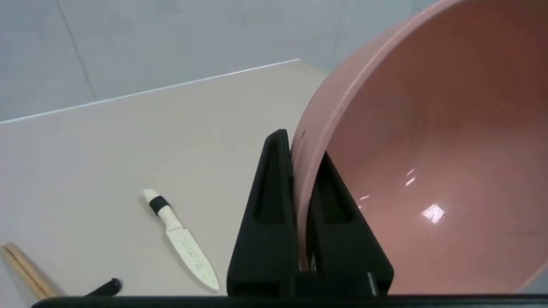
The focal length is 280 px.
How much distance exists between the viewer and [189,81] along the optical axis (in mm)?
803

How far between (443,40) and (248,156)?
0.462 metres

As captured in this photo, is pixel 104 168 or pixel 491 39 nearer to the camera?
pixel 491 39

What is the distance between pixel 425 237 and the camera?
0.508 ft

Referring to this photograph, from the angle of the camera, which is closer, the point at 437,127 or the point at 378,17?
the point at 437,127

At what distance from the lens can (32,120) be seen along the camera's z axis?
0.641m

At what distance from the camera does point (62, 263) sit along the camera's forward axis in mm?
363

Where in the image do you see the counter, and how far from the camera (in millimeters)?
(102, 146), 582 millimeters

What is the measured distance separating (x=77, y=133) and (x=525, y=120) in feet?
2.436

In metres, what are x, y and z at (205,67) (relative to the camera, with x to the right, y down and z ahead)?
(-0.194, -0.258, 0.807)

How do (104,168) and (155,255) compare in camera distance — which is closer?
(155,255)

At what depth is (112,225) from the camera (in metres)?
0.416

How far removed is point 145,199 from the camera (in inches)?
18.13

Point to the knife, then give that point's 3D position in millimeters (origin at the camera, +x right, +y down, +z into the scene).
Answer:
(186, 251), at (-116, 126, 375)

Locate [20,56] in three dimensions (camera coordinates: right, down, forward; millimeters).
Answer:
(-518, -205, 572)

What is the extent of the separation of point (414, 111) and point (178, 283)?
0.331 m

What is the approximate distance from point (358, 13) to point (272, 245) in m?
1.134

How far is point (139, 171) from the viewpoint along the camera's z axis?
1.704 feet

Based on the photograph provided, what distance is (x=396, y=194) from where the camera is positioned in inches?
6.23
